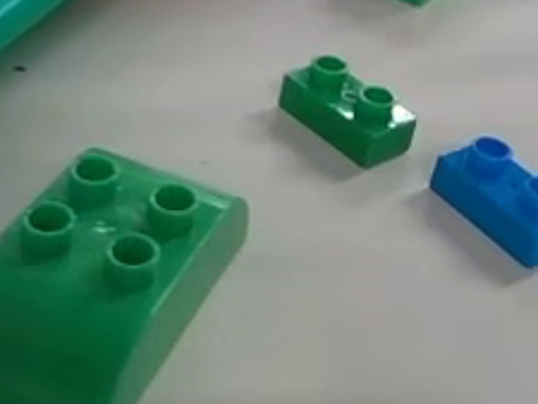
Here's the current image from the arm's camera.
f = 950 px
Input: I need the length of the square green studded brick at (347, 108).
A. 0.018 metres
B. 0.034 metres
C. 0.114 metres
D. 0.062 metres
Output: B.
Input: Which is the more faraway one, the larger green block at (96, 280) or the small block at (522, 209)?
A. the small block
B. the larger green block
Output: A.
Input: Let's figure out how wide the square green studded brick at (347, 108) is.
Output: 0.016 metres
Input: If I'm looking through this camera, how far away is the square green studded brick at (347, 108)?
A. 0.222 metres
B. 0.123 metres
Output: A.
Input: Please determine how far apart the small block at (522, 209) and the larger green block at (96, 280) are.
A. 0.153 metres
B. 0.094 metres
C. 0.058 metres
D. 0.250 metres
Output: B.
